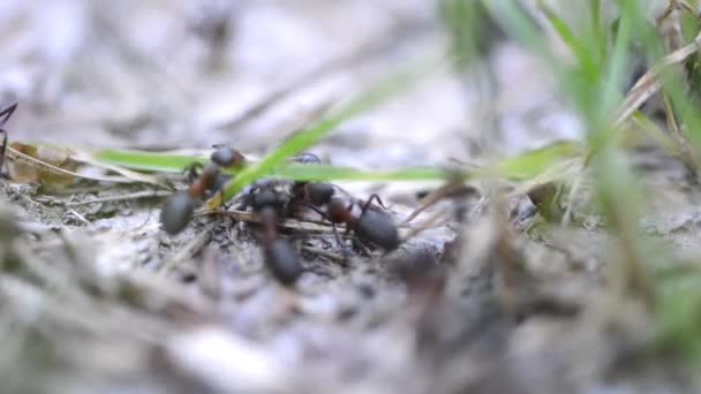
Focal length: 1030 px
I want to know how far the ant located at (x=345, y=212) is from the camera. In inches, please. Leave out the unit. 3.0
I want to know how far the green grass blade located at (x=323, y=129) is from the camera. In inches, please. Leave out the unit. 2.8
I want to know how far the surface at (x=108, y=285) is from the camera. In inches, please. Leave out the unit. 2.4
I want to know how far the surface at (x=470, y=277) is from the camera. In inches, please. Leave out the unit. 2.6
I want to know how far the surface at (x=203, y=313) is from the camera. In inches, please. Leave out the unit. 2.4
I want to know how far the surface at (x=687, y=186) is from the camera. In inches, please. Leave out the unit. 3.3
